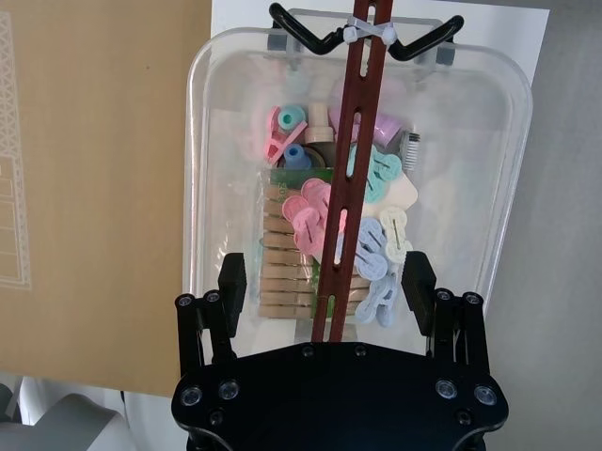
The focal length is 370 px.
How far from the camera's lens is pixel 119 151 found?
0.421 meters

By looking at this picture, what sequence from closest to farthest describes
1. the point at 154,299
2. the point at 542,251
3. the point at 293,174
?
the point at 293,174
the point at 154,299
the point at 542,251

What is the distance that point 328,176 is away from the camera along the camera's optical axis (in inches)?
14.67

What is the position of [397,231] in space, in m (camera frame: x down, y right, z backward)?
(0.006, 0.098, -0.366)

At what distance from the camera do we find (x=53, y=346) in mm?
485

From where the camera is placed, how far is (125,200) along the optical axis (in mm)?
434

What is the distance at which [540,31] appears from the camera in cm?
31.8

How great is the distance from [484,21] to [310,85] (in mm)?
163

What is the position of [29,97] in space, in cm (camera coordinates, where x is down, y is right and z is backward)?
(-14.4, -30.1, -40.8)

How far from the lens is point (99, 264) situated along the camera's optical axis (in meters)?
0.455

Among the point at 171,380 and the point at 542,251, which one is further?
the point at 542,251

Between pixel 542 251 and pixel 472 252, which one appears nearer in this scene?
pixel 472 252

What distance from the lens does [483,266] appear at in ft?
1.251

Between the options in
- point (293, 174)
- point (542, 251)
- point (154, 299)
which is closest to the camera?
point (293, 174)

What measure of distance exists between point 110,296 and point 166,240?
4.30 inches

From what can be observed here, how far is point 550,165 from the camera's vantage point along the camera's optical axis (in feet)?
3.207

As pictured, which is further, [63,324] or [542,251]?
[542,251]

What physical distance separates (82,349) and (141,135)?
0.971 feet

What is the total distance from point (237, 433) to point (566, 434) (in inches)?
60.76

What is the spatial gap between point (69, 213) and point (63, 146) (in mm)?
80

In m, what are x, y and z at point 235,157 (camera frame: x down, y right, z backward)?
(-0.072, -0.066, -0.388)

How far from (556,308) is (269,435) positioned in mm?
1277

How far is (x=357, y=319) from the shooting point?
39.0 cm
